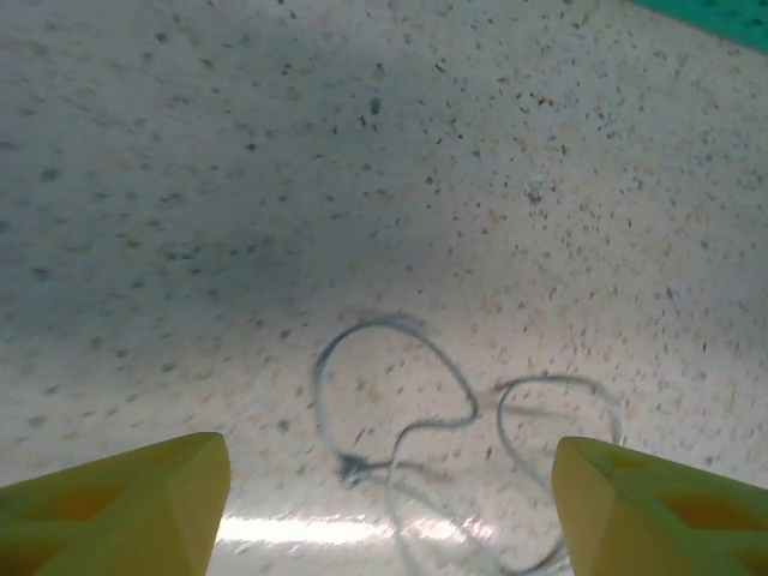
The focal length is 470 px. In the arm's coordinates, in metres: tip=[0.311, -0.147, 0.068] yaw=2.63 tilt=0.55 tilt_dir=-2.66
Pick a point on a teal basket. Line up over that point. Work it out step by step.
Teal basket: pixel (739, 21)
Going straight down, the gripper lands at: (333, 391)
Gap right in the picture: about 0.142 m
Gap up in the picture: about 0.128 m
Picture right, in the arm's axes = (cos(yaw), sin(yaw)) = (cos(2.63), sin(2.63)) = (-0.872, 0.490)
Picture up, in the arm's axes = (-sin(yaw), cos(yaw)) = (-0.490, -0.872)
Move = gap right * picture right + gap up * picture up = 0.142 * (-0.872, 0.490) + 0.128 * (-0.490, -0.872) = (-0.187, -0.042) m
Target = tip + move = (0.311, -0.147) + (-0.187, -0.042) = (0.124, -0.189) m
Distance to move = sqrt((-0.187)^2 + (-0.042)^2) = 0.192 m
Lined up to begin with (within 0.02 m)? 0.192 >= 0.02, so no
